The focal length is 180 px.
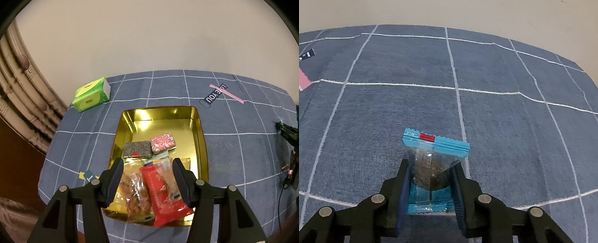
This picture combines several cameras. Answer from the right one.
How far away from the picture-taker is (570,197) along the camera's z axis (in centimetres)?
13.0

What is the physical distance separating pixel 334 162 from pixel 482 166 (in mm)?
121

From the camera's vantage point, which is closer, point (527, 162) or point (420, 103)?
point (527, 162)

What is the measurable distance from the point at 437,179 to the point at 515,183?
7.1 centimetres

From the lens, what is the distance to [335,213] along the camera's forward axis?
0.059 metres

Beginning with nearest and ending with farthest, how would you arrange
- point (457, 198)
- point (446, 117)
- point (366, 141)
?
point (457, 198)
point (366, 141)
point (446, 117)

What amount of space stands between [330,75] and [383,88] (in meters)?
0.078

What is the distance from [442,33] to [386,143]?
218 mm

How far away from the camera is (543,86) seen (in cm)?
22.9

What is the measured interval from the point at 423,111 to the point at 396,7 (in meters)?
0.223

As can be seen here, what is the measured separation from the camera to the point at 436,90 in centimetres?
18.3

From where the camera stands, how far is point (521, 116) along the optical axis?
7.18 inches

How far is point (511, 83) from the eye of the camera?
21.7 centimetres

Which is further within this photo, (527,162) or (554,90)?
(554,90)

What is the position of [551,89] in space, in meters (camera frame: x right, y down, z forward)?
(0.158, -0.047, 0.231)

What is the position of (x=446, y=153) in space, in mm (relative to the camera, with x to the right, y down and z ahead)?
(-1, 20, 109)

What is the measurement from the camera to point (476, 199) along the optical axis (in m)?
0.078

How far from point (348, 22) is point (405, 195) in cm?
33.3

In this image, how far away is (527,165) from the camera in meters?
0.146

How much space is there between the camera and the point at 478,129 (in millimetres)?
161

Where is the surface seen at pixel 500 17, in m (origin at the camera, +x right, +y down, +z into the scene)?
(0.104, -0.194, 0.279)

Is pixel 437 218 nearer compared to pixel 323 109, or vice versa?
pixel 437 218

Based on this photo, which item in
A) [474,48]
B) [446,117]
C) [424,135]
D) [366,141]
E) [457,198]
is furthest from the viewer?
[474,48]
